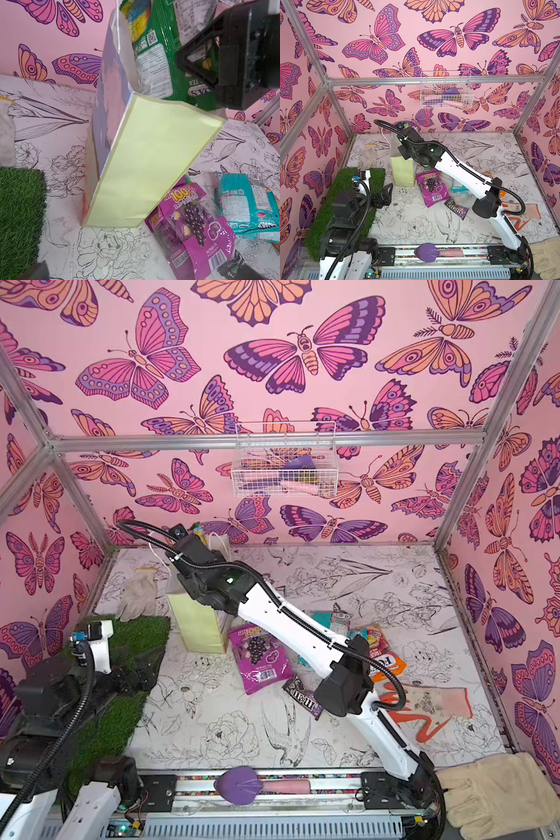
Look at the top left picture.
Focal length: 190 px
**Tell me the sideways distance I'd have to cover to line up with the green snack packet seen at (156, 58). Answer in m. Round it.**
The left/right gap between the gripper fingers and the green snack packet seen at (156, 58) measures 0.02m to the right.

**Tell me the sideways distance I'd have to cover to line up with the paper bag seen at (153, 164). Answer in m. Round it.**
The left/right gap between the gripper fingers and the paper bag seen at (153, 164) measures 0.02m to the right.

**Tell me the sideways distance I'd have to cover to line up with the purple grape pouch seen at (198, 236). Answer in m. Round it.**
The left/right gap between the gripper fingers and the purple grape pouch seen at (198, 236) measures 0.11m to the right.

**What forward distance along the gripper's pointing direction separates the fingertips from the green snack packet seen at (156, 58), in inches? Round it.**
In the gripper's forward direction, the gap from the tips to the green snack packet seen at (156, 58) measures 8in.

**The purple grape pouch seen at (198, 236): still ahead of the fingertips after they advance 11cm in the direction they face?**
Yes

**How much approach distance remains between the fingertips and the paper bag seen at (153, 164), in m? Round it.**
Projected onto the approach axis, the distance from the fingertips to the paper bag seen at (153, 164) comes to 0.15m.

